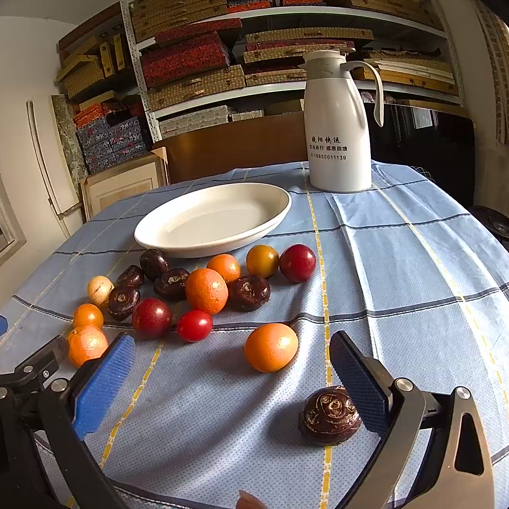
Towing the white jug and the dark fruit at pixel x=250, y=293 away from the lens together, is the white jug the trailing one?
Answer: no
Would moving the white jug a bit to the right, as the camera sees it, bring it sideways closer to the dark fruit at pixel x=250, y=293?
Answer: no
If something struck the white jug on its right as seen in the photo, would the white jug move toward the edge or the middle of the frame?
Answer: the middle
